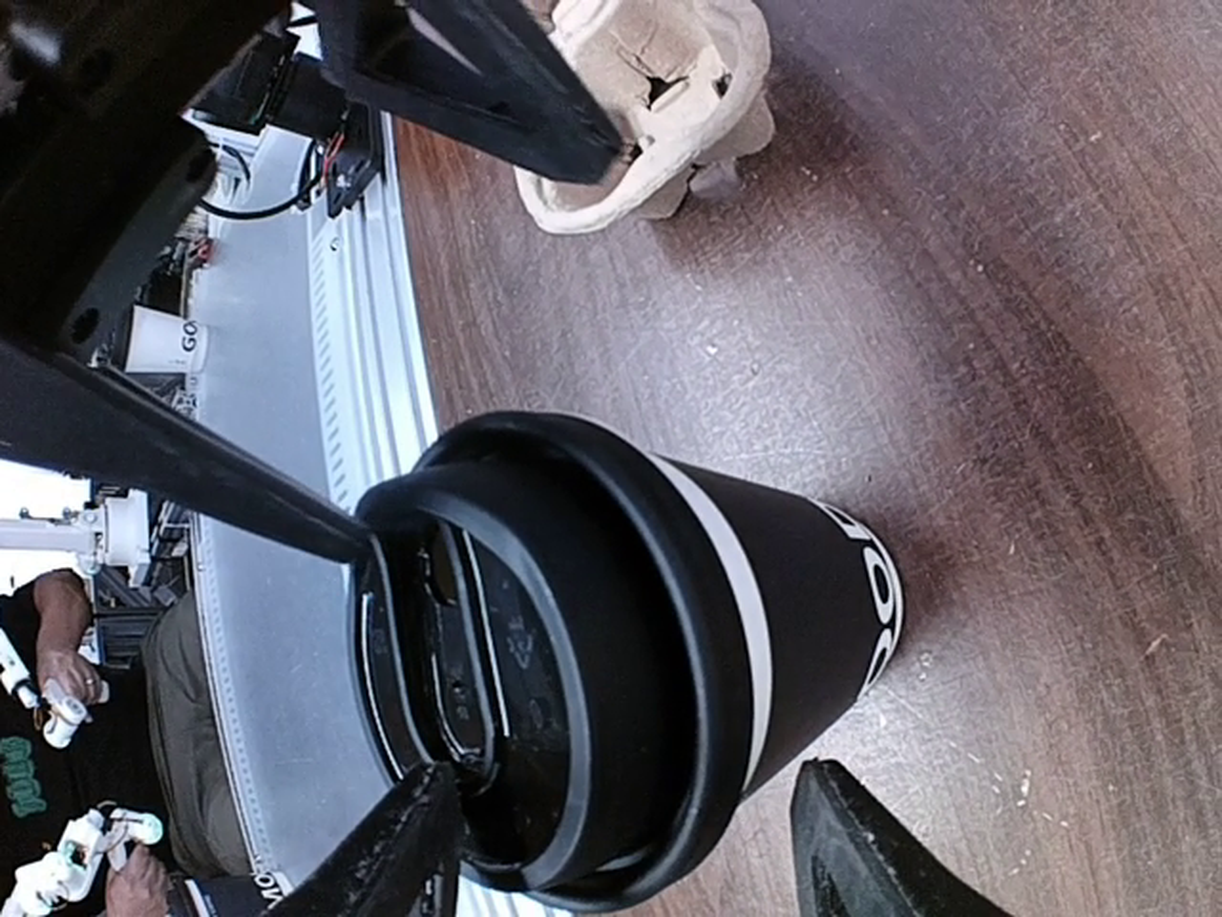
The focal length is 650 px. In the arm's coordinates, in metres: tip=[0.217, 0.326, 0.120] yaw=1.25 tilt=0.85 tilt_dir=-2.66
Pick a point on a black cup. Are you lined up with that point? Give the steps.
Black cup: at (621, 631)
Where the gripper would land if it went straight down: (631, 801)
Offset right in the picture ~ 0.012 m
Offset up in the picture ~ 0.030 m
Picture right, in the arm's axes = (cos(yaw), sin(yaw)) = (cos(1.25), sin(1.25)) = (0.315, 0.949)
Picture up, in the arm's axes = (-sin(yaw), cos(yaw)) = (-0.949, 0.315)
Move = offset right * picture right + offset up * picture up = 0.012 * (0.315, 0.949) + 0.030 * (-0.949, 0.315) = (-0.025, 0.021) m
New position = tip + move = (0.217, 0.326) + (-0.025, 0.021) = (0.192, 0.347) m
Length of the move = sqrt((-0.025)**2 + 0.021**2) = 0.033 m
Lined up (within 0.02 m)? 0.033 >= 0.02, so no
